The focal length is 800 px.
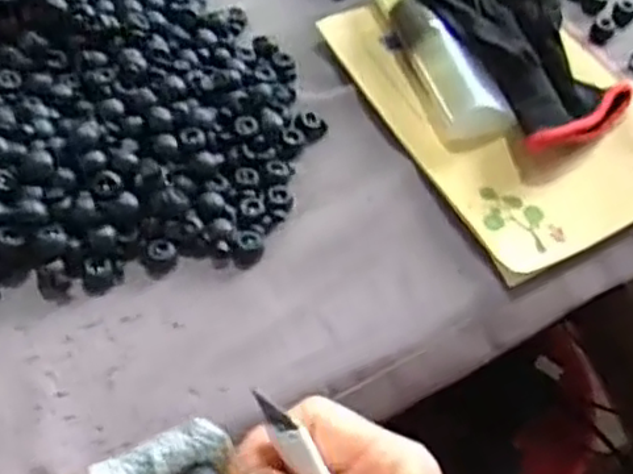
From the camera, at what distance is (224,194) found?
0.417 metres

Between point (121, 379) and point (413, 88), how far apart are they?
23.4cm

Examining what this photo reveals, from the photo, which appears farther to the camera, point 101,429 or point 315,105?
point 315,105

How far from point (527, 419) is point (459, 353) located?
40.7cm

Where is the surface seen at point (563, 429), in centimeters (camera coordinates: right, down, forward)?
(23.1, 17.9, 74.4)

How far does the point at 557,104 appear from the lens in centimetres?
44.5

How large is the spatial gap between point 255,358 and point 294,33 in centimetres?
22.7

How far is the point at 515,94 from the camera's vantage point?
0.451m

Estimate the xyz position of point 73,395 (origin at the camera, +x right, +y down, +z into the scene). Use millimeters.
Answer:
(-108, 70, 360)

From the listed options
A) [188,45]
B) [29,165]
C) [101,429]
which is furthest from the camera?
[188,45]

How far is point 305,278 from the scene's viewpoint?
40.1 centimetres

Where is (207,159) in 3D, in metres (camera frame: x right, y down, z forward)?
(-0.058, -0.041, 0.422)

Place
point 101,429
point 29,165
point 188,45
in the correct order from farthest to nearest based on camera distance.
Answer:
point 188,45 → point 29,165 → point 101,429

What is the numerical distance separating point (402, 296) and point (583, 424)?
1.375 feet

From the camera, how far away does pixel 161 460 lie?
0.261 m

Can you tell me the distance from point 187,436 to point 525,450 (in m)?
0.571

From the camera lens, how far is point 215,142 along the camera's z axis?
1.411 feet

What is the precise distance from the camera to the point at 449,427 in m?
0.791

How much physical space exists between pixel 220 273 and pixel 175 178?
5.6 centimetres

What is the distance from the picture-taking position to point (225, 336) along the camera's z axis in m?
0.382

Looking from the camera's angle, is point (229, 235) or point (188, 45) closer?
point (229, 235)

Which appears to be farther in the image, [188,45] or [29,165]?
[188,45]

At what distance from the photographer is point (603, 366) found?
84.7 cm
